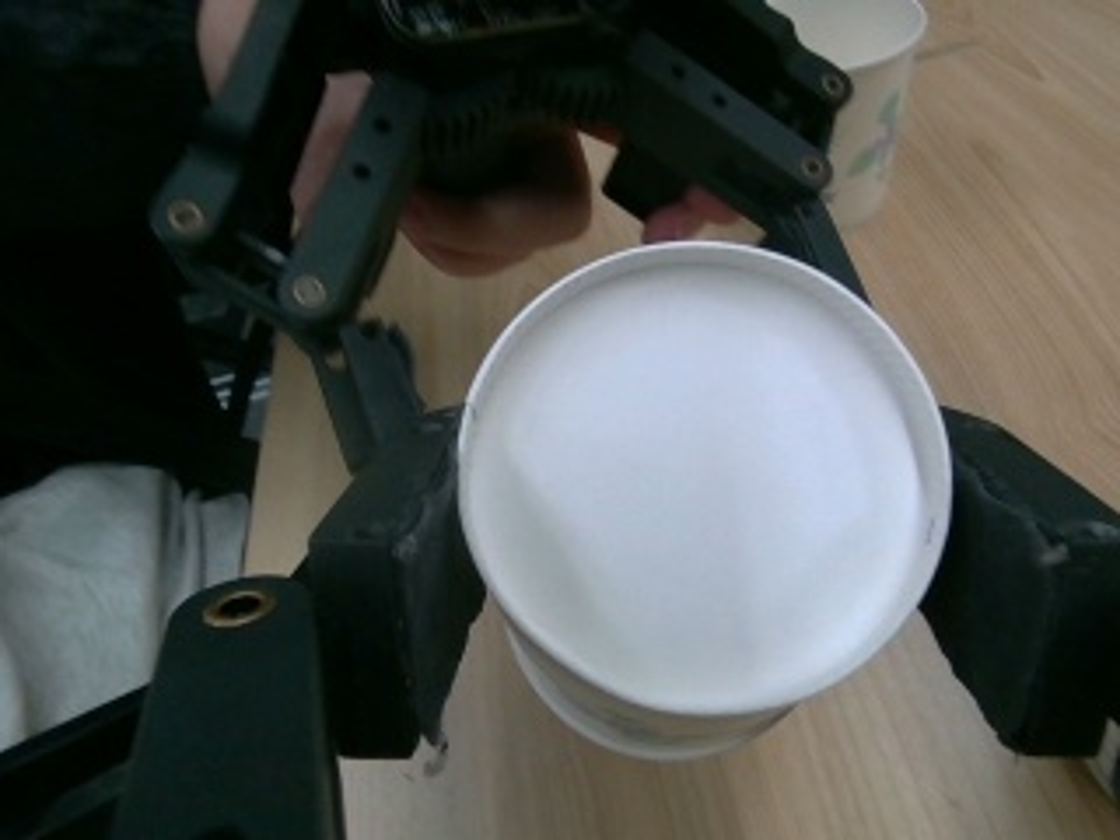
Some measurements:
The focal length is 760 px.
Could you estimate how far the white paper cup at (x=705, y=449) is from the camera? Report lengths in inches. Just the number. 3.6
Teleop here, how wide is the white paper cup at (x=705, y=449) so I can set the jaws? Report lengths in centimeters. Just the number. 5.5
